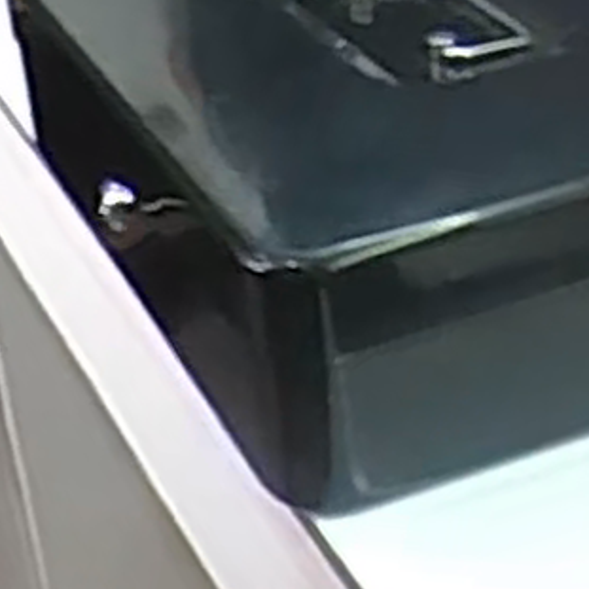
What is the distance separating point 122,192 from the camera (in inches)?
20.89

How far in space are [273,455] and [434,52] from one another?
158 mm

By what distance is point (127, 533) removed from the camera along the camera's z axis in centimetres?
138.4

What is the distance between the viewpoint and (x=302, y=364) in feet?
1.358

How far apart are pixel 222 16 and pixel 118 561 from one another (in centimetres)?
89.0

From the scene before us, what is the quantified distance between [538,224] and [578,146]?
0.099 feet

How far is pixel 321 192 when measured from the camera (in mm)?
421

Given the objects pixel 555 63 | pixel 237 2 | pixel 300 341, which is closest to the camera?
pixel 300 341

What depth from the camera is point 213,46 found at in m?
0.551

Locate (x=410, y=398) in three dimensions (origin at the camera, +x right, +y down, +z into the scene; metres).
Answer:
(0.033, 0.030, 0.427)

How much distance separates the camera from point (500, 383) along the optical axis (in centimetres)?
43.5

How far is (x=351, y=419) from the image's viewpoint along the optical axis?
1.387ft

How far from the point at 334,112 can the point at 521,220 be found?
0.082m

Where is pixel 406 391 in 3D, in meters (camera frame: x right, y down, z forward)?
(0.032, 0.027, 0.425)

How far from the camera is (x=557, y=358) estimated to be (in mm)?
438

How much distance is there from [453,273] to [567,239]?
3.6 cm

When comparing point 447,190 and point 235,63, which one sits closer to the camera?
point 447,190

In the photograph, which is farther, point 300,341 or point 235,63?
point 235,63

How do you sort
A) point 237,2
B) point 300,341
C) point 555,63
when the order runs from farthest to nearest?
point 237,2, point 555,63, point 300,341

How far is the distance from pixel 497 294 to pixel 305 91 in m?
0.106

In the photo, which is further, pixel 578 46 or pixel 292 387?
pixel 578 46

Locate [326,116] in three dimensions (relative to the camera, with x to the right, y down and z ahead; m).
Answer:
(0.010, -0.055, 0.466)

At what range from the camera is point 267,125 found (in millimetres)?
469
